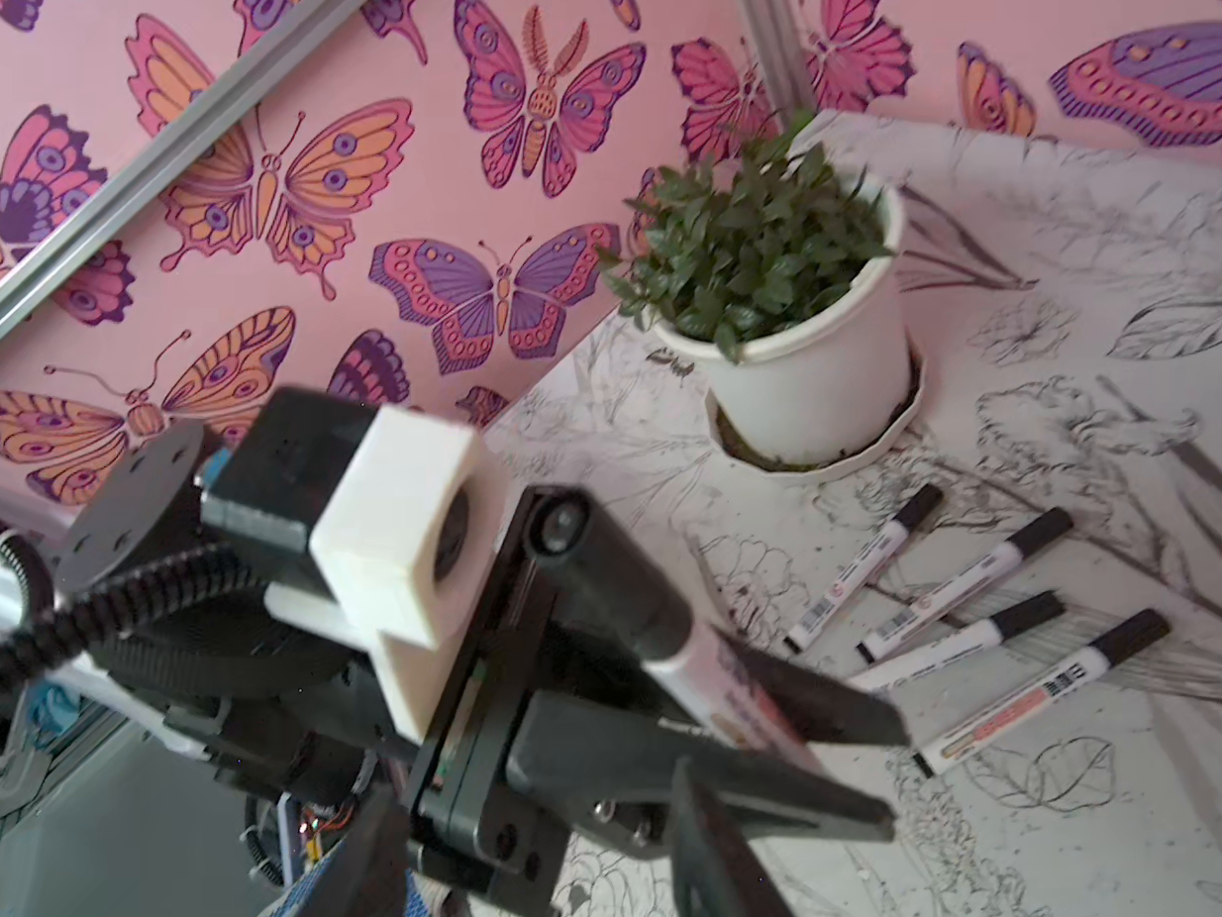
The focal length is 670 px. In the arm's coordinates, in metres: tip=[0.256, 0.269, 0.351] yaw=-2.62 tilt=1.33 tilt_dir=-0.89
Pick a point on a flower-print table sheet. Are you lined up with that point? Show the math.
Flower-print table sheet: pixel (1208, 864)
Spot straight below the gripper: below the picture
Offset right in the picture: about 0.136 m
Offset up in the picture: about 0.057 m
Picture right, in the arm's axes = (cos(yaw), sin(yaw)) = (cos(-2.62), sin(-2.62)) = (-0.867, -0.498)
Picture up, in the arm's axes = (-sin(yaw), cos(yaw)) = (0.498, -0.867)
Move = offset right * picture right + offset up * picture up = 0.136 * (-0.867, -0.498) + 0.057 * (0.498, -0.867) = (-0.090, -0.117) m
Target = tip + move = (0.256, 0.269) + (-0.090, -0.117) = (0.166, 0.152) m
Distance to move = sqrt((-0.090)^2 + (-0.117)^2) = 0.148 m
Lined up (within 0.02 m)? 0.148 >= 0.02, so no
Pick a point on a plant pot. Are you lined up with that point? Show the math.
Plant pot: pixel (812, 393)
Spot straight below the gripper: below the picture
Offset right in the picture: about 0.066 m
Offset up in the picture: about 0.302 m
Picture right, in the arm's axes = (cos(yaw), sin(yaw)) = (cos(-2.62), sin(-2.62)) = (-0.867, -0.498)
Picture up, in the arm's axes = (-sin(yaw), cos(yaw)) = (0.498, -0.867)
Move = offset right * picture right + offset up * picture up = 0.066 * (-0.867, -0.498) + 0.302 * (0.498, -0.867) = (0.093, -0.295) m
Target = tip + move = (0.256, 0.269) + (0.093, -0.295) = (0.349, -0.026) m
Distance to move = sqrt(0.093^2 + (-0.295)^2) = 0.309 m
Lined up (within 0.02 m)? 0.309 >= 0.02, so no
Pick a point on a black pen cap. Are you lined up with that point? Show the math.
Black pen cap: pixel (1023, 616)
Spot straight below the gripper: below the picture
Offset right in the picture: about 0.120 m
Offset up in the picture: about 0.169 m
Picture right, in the arm's axes = (cos(yaw), sin(yaw)) = (cos(-2.62), sin(-2.62)) = (-0.867, -0.498)
Picture up, in the arm's axes = (-sin(yaw), cos(yaw)) = (0.498, -0.867)
Move = offset right * picture right + offset up * picture up = 0.120 * (-0.867, -0.498) + 0.169 * (0.498, -0.867) = (-0.020, -0.206) m
Target = tip + move = (0.256, 0.269) + (-0.020, -0.206) = (0.236, 0.063) m
Distance to move = sqrt((-0.020)^2 + (-0.206)^2) = 0.207 m
Lined up (within 0.02 m)? 0.207 >= 0.02, so no
